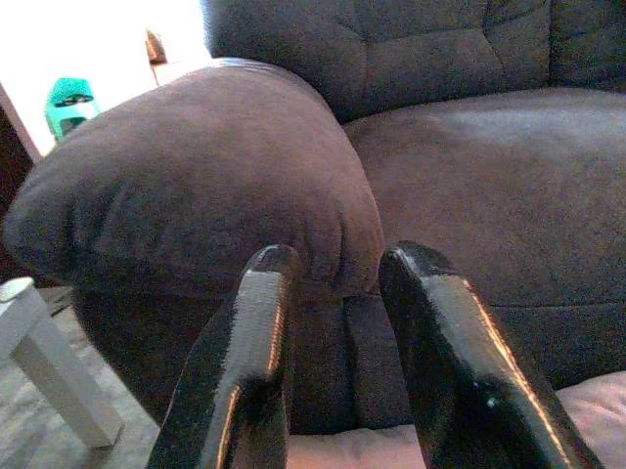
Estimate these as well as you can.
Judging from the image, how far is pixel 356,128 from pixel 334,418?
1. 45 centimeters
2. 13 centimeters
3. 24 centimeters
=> 1.
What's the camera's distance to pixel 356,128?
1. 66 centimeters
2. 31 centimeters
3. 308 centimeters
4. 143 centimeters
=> 1.
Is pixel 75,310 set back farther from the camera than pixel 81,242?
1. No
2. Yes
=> 2.
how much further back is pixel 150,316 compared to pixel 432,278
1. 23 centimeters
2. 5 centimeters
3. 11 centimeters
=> 1.
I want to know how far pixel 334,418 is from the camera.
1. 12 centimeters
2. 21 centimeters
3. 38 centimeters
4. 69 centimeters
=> 3.
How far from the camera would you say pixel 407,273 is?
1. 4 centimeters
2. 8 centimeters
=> 2.
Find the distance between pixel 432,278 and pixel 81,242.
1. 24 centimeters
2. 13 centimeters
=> 1.
